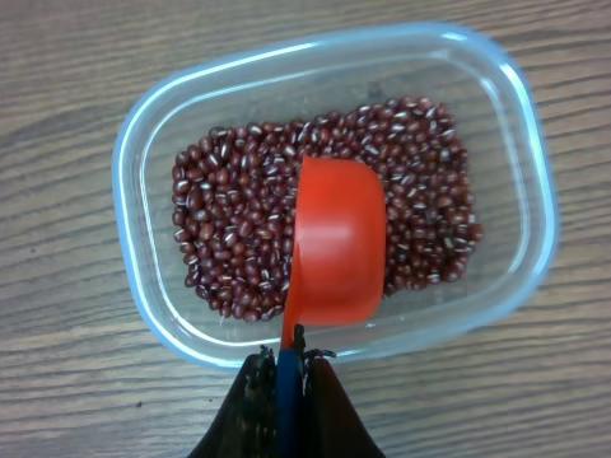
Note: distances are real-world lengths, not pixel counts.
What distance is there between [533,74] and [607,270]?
113 millimetres

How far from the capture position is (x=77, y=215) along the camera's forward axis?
0.223 meters

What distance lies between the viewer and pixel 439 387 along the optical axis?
0.218m

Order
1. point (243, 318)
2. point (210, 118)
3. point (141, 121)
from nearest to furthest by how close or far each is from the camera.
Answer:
point (141, 121) < point (243, 318) < point (210, 118)

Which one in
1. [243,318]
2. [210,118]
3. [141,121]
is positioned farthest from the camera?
[210,118]

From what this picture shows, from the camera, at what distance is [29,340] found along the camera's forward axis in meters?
0.220

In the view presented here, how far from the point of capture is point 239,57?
150 millimetres

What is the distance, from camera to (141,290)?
0.147m

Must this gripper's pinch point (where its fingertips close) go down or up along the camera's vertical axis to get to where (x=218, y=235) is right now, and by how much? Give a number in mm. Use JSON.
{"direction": "up", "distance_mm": 31}

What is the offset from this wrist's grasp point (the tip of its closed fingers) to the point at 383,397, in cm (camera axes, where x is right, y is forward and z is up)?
(4.3, 12.3, -5.5)

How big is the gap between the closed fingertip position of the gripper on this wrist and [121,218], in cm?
9.3

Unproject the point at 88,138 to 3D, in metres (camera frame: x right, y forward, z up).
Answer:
(-0.119, 0.225, 0.050)

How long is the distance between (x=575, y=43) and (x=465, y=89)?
0.069 metres

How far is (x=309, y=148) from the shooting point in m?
0.197

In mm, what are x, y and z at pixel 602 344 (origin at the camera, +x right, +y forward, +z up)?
(157, 219, -61)

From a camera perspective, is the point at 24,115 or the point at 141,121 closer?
the point at 141,121

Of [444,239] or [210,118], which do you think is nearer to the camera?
[444,239]

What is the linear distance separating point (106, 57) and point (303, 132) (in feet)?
0.407

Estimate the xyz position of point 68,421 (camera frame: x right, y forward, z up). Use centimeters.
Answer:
(-12.7, 21.8, -10.3)

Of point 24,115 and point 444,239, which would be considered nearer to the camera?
point 444,239

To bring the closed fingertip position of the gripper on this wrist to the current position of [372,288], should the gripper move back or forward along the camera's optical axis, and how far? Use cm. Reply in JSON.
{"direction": "forward", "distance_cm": 4.1}

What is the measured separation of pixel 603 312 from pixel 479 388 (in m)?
0.078

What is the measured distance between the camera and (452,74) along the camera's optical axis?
0.218 meters

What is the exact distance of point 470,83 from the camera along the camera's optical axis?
22.1 cm

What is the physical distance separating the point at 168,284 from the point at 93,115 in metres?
0.103

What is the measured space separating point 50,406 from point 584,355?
28.6 centimetres

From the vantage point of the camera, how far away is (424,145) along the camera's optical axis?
193mm
